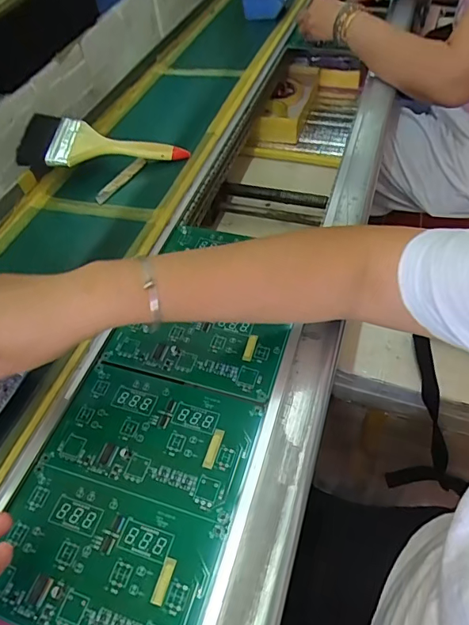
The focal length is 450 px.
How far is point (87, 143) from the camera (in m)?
0.637
